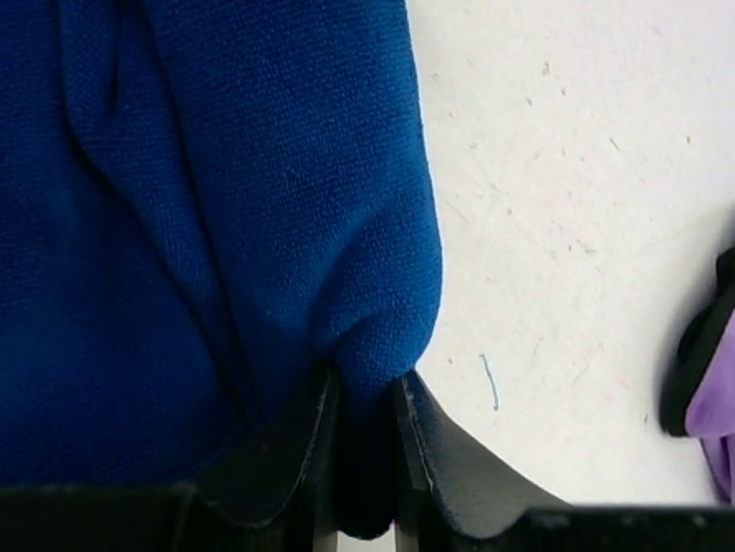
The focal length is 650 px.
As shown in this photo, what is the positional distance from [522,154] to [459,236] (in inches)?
2.07

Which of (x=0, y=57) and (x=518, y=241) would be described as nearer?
(x=0, y=57)

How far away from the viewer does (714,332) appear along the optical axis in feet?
1.132

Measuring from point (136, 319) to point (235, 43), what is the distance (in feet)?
0.207

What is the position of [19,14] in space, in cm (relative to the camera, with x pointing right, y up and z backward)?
(-7.1, 5.3, -13.4)

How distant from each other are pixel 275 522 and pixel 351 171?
3.21 inches

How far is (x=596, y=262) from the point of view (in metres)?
0.302

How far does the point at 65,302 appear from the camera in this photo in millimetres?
137

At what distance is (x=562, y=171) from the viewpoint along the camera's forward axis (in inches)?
11.17

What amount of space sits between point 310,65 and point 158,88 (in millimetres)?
35

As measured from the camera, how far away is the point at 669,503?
35.1 cm

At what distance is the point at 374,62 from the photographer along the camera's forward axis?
13.0cm

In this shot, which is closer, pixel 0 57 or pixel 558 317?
pixel 0 57

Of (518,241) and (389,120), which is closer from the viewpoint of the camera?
(389,120)

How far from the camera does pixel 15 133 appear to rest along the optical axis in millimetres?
133

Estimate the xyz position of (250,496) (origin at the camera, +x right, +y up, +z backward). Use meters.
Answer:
(-0.014, -0.026, -0.075)

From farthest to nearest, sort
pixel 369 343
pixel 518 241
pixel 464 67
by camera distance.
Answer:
pixel 518 241 > pixel 464 67 > pixel 369 343

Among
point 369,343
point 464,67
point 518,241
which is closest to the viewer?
point 369,343

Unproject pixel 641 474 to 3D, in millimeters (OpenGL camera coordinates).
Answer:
(141, -102, -329)

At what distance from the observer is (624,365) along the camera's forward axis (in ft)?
1.045

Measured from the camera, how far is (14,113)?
133mm

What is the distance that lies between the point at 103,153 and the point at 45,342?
41 mm

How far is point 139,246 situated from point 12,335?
3.2cm
